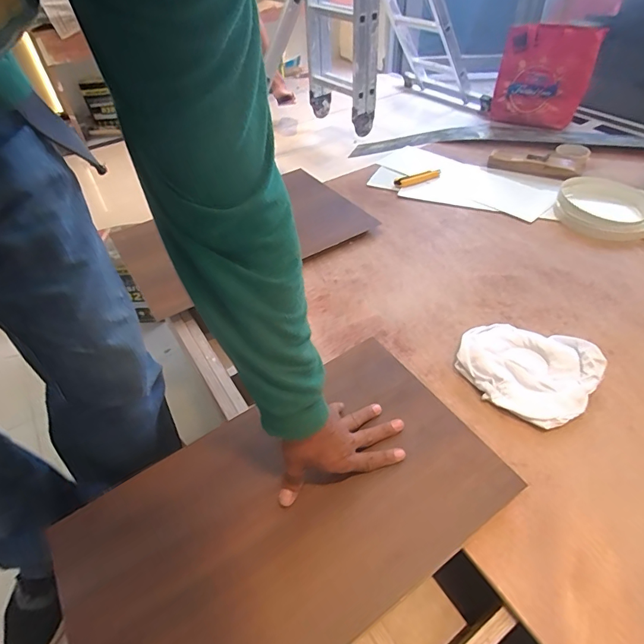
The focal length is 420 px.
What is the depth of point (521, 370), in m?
0.657
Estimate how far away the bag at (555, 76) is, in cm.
127.0
